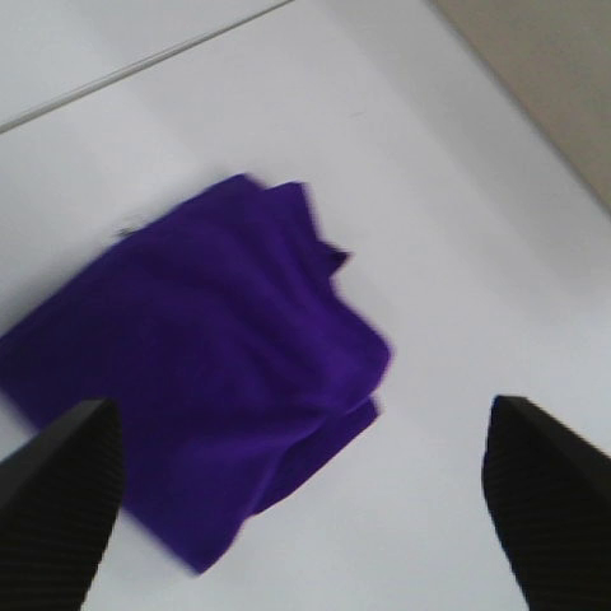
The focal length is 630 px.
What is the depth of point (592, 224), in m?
0.451
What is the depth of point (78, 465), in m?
0.098
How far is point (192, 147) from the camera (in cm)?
36.2
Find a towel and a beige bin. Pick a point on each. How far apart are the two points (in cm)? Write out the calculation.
Towel: at (192, 369), depth ≈ 30.0 cm
Beige bin: at (586, 103), depth ≈ 44.4 cm
Offset in the image plane ≈ 30.1 cm
Depth offset = 44.4 - 30.0 = 14.4 cm
Straight-line distance = √(offset in the image plane² + depth offset²) = √(30.1² + 14.4²) = 33.4 cm
